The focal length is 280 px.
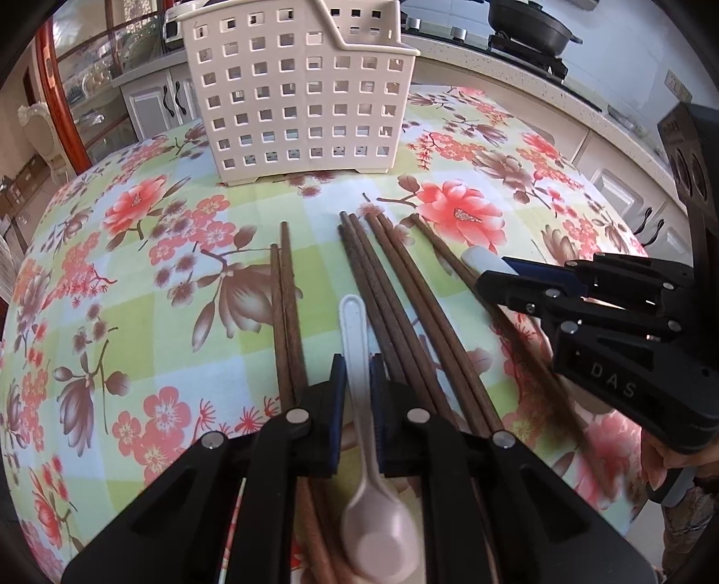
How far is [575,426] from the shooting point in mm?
117

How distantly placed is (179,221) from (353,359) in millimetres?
167

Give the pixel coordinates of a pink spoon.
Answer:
[375,530]

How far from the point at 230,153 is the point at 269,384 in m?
0.163

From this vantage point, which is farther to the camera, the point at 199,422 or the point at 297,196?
the point at 297,196

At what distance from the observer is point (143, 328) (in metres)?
0.131

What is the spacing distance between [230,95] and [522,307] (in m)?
0.212

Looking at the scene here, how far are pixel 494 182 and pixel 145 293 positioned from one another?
30.3 centimetres

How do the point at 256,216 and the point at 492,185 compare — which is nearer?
the point at 256,216

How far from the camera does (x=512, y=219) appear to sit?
7.92 inches

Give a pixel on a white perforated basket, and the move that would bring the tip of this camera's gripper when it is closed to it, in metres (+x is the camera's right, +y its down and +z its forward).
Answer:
[296,94], offset (-0.040, -0.164, 0.010)

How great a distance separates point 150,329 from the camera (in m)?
0.132

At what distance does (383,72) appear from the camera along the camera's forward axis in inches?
5.28

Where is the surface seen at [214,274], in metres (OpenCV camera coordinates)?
(-0.089, -0.013, 0.154)

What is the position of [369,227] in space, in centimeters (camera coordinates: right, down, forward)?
(0.7, -4.5, 18.0)

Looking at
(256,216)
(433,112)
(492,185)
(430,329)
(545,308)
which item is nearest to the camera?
(545,308)

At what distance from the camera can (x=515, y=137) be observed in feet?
1.000

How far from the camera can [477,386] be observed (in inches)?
4.98

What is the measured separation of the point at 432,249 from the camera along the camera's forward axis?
0.572 feet
